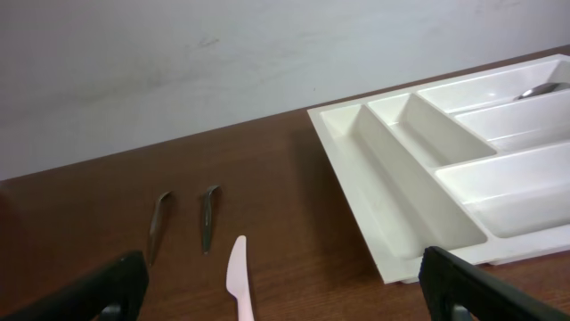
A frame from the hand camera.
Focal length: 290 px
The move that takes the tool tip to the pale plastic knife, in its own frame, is 0.05 m left, 0.16 m down and 0.14 m forward.
